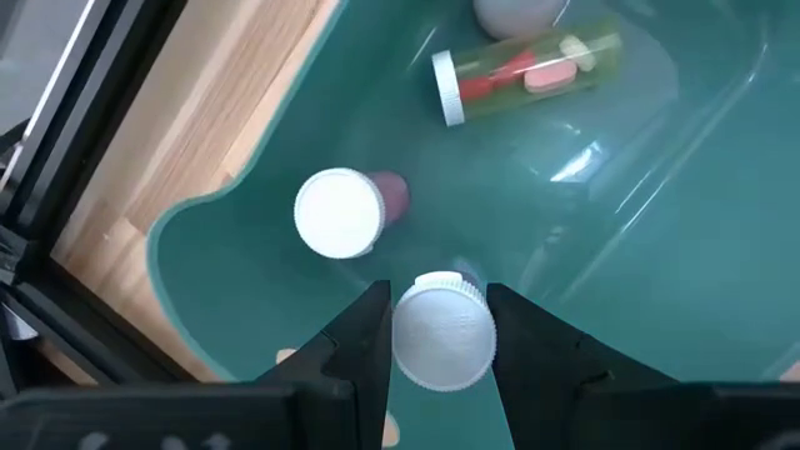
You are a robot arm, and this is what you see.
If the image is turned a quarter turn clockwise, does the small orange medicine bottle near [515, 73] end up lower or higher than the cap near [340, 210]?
lower

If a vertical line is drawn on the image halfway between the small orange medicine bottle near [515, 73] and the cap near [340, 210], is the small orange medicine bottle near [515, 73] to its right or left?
right

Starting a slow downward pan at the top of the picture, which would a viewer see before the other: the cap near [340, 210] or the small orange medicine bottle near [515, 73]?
the small orange medicine bottle

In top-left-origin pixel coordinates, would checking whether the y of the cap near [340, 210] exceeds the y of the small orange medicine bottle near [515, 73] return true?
yes

